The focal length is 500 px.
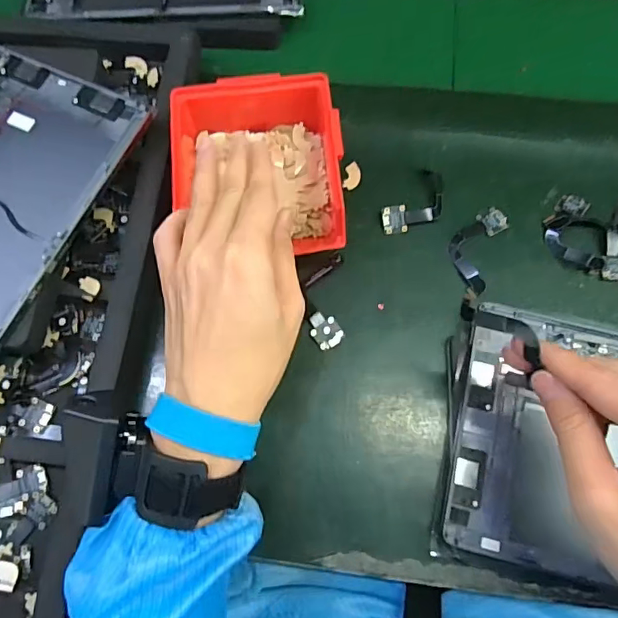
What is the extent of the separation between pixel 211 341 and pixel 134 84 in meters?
0.294

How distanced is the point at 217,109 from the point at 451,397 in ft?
0.922

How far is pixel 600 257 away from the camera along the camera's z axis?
1.275 ft

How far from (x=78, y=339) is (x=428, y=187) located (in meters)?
0.302

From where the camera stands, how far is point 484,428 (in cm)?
34.7

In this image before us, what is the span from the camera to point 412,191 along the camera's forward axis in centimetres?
41.3

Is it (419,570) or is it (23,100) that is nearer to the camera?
(419,570)

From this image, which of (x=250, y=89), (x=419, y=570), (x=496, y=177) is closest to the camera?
(x=419, y=570)

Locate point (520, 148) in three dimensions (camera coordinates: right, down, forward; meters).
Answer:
(0.178, -0.134, 0.419)

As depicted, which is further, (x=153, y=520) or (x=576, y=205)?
(x=576, y=205)

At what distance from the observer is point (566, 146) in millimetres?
419

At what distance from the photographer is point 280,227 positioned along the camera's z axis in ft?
0.982

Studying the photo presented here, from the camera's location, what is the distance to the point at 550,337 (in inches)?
14.33

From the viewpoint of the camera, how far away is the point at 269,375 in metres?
0.272

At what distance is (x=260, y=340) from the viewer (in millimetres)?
262

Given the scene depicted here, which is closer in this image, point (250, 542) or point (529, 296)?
point (250, 542)

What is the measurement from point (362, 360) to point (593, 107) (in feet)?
0.959

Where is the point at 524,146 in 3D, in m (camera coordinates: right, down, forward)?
(0.181, -0.136, 0.419)

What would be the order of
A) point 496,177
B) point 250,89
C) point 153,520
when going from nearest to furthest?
point 153,520
point 250,89
point 496,177

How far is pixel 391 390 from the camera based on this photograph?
0.370 metres

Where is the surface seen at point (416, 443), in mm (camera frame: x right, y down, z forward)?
(76, 96, 358)

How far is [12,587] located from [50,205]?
25.5cm

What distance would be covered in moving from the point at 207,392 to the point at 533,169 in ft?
1.070
